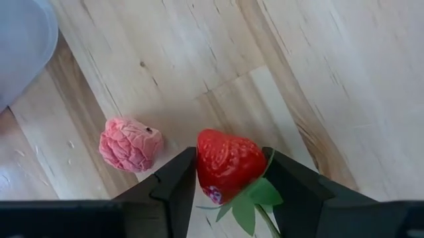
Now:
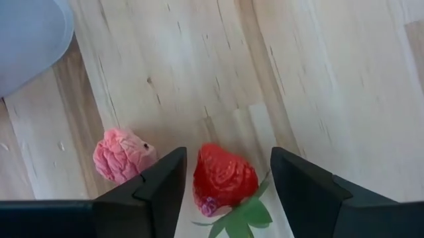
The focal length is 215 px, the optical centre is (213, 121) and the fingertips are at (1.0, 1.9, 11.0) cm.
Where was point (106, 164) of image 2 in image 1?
[111, 153]
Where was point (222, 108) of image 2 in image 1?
[221, 79]
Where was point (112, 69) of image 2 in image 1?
[104, 58]
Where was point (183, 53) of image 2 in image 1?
[172, 29]
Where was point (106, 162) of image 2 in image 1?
[112, 151]
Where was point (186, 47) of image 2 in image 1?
[173, 22]
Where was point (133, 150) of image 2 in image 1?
[135, 135]
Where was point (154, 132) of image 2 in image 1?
[156, 115]
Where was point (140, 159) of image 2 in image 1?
[144, 143]
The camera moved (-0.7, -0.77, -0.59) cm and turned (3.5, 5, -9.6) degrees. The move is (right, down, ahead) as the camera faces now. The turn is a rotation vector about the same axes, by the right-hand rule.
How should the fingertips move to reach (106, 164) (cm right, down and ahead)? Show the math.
In image 1: (111, 153)
Lens distortion: small
With the camera's turn undone = (111, 153) rotated by (-3.5, -5, 9.6) degrees = (81, 148)
Disparity in x = 81 - 106 = -25 px
Pixels from centre = 81 - 213 = -132 px
Depth = (focal length * move right - pixels from centre * move ahead) / disparity = (215 * (-0.7) - (-132) * (-0.59)) / (-25) = (-150.5 - 77.88) / (-25) = -228.38 / (-25) = 9.1 cm
Right of the camera = (x - centre x) * depth / focal length = (106 - 213) * 9.1 / 215 = -4.5 cm
Down from the camera = (y - centre y) * depth / focal length = (164 - 121) * 9.1 / 215 = 1.8 cm
Offset = (right, down, depth) - fingertips = (-4.5, 1.8, 9.1) - (1.0, 1.9, 11.0) = (-5.5, -0.1, -1.9) cm
Between the fingers? no
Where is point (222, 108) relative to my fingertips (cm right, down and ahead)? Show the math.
In image 1: (221, 79)
Lens distortion: small
With the camera's turn undone = (221, 79) rotated by (-3.5, -5, 9.6) degrees = (208, 93)
Disparity in y = 93 - 108 = -15 px
Pixels from centre = 93 - 121 = -28 px
Depth = (focal length * move down - pixels from centre * move ahead) / disparity = (215 * (-0.77) - (-28) * (-0.59)) / (-15) = (-165.55 - 16.52) / (-15) = -182.07 / (-15) = 12.1 cm
Right of the camera = (x - centre x) * depth / focal length = (222 - 213) * 12.1 / 215 = 0.5 cm
Down from the camera = (y - centre y) * depth / focal length = (108 - 121) * 12.1 / 215 = -0.7 cm
Offset = (right, down, depth) - fingertips = (0.5, -0.7, 12.1) - (1.0, 1.9, 11.0) = (-0.5, -2.6, 1.1) cm
Between the fingers? no
